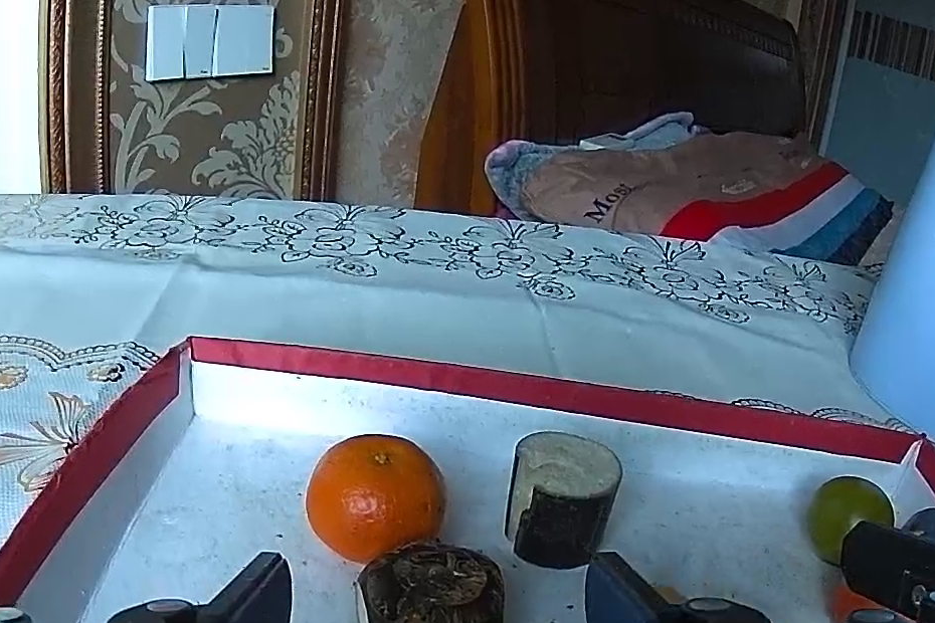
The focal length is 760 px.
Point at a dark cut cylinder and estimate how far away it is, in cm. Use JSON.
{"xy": [567, 478], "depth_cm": 23.1}
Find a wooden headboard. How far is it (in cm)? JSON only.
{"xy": [578, 38], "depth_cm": 123.5}
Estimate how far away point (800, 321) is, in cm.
47.6
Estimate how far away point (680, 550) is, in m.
0.253
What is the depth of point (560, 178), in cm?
105.5
